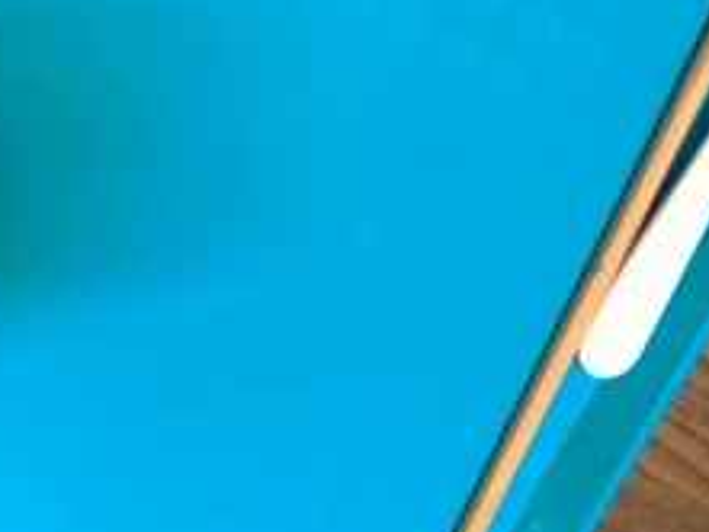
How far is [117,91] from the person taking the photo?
9.84 inches

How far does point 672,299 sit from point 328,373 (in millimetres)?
110

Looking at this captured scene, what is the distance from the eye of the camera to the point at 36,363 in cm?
26.5

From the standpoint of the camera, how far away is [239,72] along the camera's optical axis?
261 millimetres

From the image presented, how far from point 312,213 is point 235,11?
5.8 cm

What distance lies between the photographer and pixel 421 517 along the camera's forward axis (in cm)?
33.0

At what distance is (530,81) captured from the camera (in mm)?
294

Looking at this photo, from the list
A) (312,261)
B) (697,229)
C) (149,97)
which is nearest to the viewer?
(149,97)

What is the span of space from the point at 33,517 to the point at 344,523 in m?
0.09

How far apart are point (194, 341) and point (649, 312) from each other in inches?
5.46

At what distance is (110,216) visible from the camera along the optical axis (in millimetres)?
260

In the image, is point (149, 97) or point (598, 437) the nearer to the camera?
point (149, 97)

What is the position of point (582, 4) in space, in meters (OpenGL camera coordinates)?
(0.061, 0.071, -0.292)

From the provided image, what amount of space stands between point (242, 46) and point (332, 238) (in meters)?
0.06

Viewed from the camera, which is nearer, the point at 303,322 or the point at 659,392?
the point at 303,322

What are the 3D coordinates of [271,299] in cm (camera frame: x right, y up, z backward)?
(-2.3, -0.9, -28.5)

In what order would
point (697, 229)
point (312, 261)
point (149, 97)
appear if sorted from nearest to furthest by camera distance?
point (149, 97), point (312, 261), point (697, 229)

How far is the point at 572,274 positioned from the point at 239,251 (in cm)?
10.5

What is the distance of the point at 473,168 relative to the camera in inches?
11.65

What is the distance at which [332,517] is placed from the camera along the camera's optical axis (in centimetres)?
31.7

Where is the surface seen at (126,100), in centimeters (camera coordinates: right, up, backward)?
(-5.6, 4.1, -25.2)

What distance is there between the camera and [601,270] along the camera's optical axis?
1.049 ft
